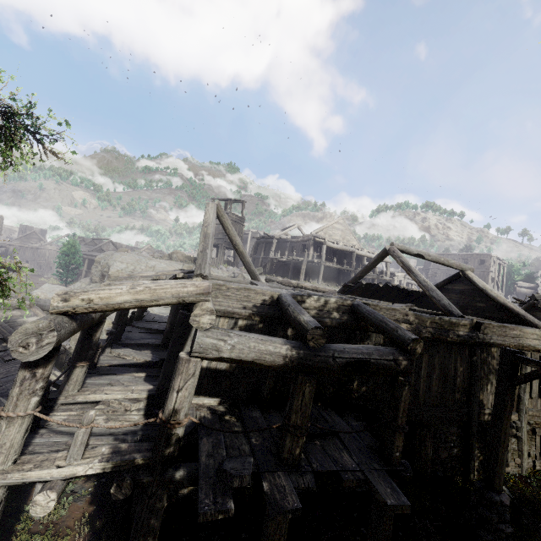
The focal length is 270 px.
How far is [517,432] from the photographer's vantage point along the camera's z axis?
31.3 feet

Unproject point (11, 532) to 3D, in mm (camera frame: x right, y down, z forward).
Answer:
(-5541, 5595, 5785)

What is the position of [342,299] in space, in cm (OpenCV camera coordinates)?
(211, 85, 791)

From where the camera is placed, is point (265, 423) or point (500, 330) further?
point (500, 330)

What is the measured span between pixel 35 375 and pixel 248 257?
970cm

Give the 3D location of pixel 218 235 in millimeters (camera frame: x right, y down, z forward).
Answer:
(-6132, -4138, 31906)

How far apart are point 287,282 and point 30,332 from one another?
13.1 m

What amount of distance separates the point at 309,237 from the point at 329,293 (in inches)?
862

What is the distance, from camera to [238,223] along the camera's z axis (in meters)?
33.6

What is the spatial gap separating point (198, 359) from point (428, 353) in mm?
7634

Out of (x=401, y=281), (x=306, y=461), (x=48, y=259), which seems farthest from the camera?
(x=48, y=259)

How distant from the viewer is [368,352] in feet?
18.3

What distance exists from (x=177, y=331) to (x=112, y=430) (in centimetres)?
228

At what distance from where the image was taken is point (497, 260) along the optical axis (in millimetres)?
45062

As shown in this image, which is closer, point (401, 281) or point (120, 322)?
point (120, 322)

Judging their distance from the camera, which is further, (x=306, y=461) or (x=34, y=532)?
(x=34, y=532)

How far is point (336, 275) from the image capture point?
32.5m

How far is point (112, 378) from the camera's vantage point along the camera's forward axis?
7.57m

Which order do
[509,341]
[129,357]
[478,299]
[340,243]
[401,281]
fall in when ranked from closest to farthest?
[129,357] → [509,341] → [478,299] → [340,243] → [401,281]

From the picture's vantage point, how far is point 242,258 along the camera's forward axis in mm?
13141

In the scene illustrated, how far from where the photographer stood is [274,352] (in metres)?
4.99

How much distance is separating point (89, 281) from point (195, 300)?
1350 inches

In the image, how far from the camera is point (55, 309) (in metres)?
4.29
